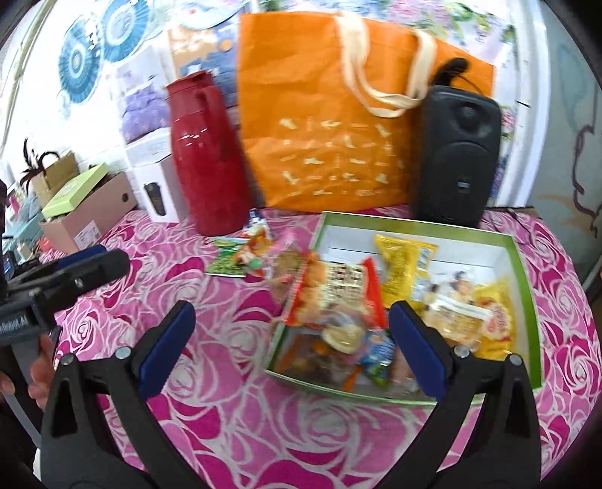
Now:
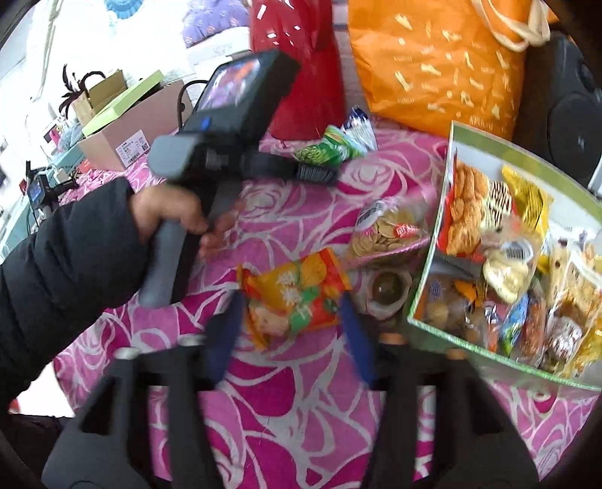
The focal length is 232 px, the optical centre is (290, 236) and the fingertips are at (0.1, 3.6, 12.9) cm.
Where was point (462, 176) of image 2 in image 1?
[310, 268]
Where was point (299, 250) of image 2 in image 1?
[214, 328]
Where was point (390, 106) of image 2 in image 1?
[283, 200]
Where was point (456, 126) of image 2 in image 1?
[328, 213]
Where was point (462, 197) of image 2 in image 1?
[307, 285]
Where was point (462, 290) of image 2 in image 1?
[315, 348]
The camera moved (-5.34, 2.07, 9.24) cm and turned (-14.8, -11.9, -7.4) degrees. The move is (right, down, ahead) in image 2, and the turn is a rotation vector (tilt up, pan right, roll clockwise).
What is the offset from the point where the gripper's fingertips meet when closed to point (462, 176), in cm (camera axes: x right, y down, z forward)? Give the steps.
In image 1: (310, 268)
Lens distortion: too large to triangulate
Estimated depth ~ 12.5 cm
Right of the camera ~ 12.1 cm
Down from the camera ~ -4.2 cm
Offset = (right, down, depth) - fingertips = (12.1, -4.2, 12.5) - (0.1, 3.6, 12.9) = (12.0, -7.8, -0.4) cm
Between the fingers? no
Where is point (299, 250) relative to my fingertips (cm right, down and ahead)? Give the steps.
In image 1: (214, 328)
Lens distortion: too large to triangulate
Estimated depth ~ 20.7 cm
Right of the camera = (x - centre x) * depth / focal length = (299 - 290) * 20.7 / 232 = 0.8 cm
Down from the camera = (y - centre y) * depth / focal length = (250 - 236) * 20.7 / 232 = 1.2 cm
Offset = (right, down, depth) - fingertips = (0.8, 1.2, 20.7) - (0.1, 3.6, 12.9) = (0.7, -2.4, 7.8) cm
Between the fingers? no
